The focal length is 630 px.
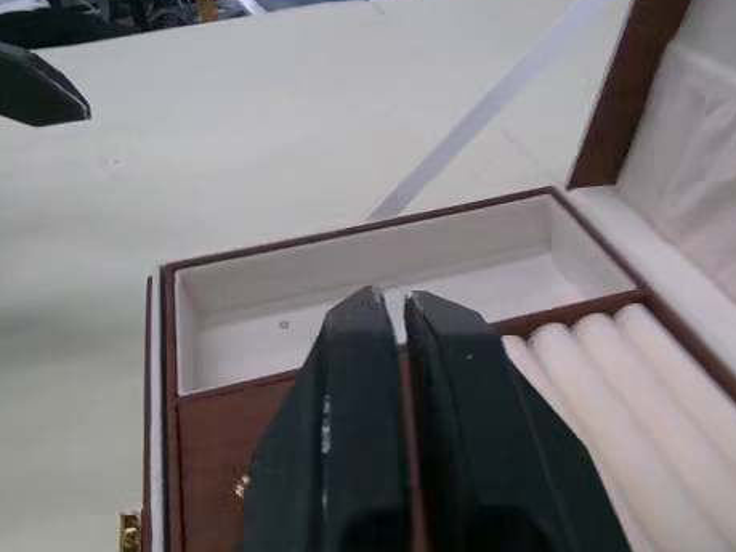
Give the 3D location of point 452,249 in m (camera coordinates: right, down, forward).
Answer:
(0.031, -0.010, 0.237)

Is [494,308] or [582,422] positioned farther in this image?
[494,308]

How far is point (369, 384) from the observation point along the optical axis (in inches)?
2.70

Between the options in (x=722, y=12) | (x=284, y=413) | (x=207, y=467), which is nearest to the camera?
(x=284, y=413)

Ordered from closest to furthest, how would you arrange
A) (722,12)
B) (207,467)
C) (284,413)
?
(284,413) < (207,467) < (722,12)

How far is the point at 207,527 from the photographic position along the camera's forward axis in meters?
0.14

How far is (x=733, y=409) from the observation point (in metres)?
0.16

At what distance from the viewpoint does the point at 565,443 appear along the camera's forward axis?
0.07 meters

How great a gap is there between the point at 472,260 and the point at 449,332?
16.1 cm

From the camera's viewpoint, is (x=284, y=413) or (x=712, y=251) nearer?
(x=284, y=413)

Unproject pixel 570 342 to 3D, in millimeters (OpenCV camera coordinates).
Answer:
(58, 19, 185)

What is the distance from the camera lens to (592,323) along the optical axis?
189mm

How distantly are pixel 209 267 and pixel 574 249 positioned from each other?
0.13m

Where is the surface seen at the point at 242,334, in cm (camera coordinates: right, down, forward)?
(-4.3, 2.0, 21.6)

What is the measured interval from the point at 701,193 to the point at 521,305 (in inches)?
2.74

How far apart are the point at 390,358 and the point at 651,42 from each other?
0.20 meters

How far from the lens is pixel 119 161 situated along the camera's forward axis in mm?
397

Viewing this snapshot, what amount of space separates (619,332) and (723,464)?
4.6cm

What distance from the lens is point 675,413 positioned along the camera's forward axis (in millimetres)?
164

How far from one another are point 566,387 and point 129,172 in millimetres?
309

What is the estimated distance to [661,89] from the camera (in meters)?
0.23

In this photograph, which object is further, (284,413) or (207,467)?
(207,467)

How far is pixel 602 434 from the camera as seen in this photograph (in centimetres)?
16.2
